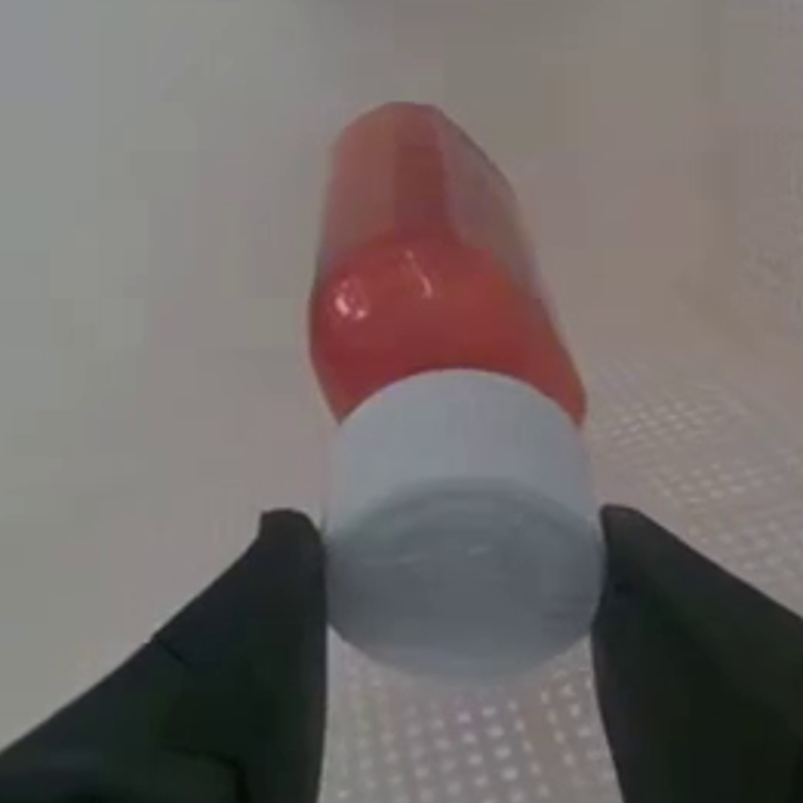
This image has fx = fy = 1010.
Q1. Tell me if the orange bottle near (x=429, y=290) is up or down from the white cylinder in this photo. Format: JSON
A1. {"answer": "up"}

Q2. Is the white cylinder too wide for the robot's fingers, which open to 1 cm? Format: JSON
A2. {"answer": true}

